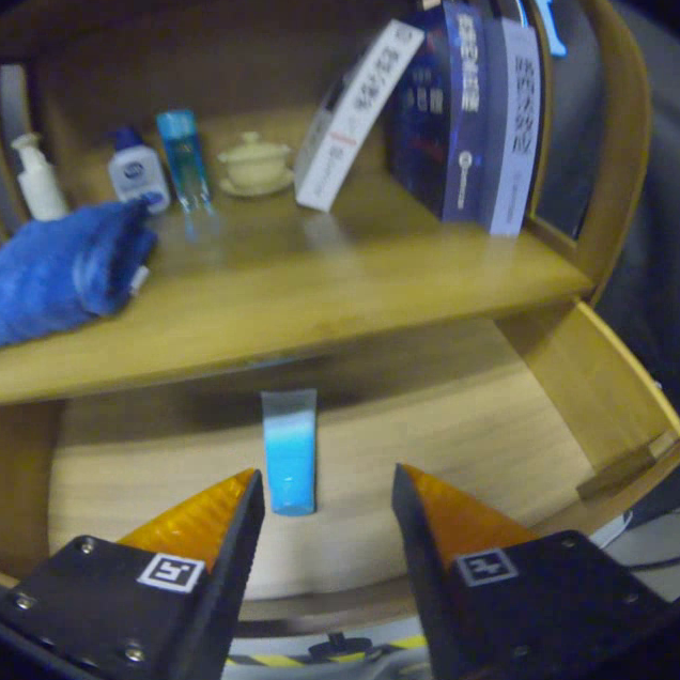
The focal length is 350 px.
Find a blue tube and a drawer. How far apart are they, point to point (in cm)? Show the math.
Blue tube: at (290, 451), depth ≈ 24.7 cm
Drawer: at (151, 467), depth ≈ 25.9 cm
Offset across the image ≈ 13.1 cm
Depth offset = 25.9 - 24.7 = 1.2 cm
Straight-line distance = sqrt(offset across the image^2 + depth offset^2) = sqrt(13.1^2 + 1.2^2) = 13.2 cm
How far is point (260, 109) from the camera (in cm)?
33.8
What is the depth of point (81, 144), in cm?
28.9
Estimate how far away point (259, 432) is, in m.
0.284
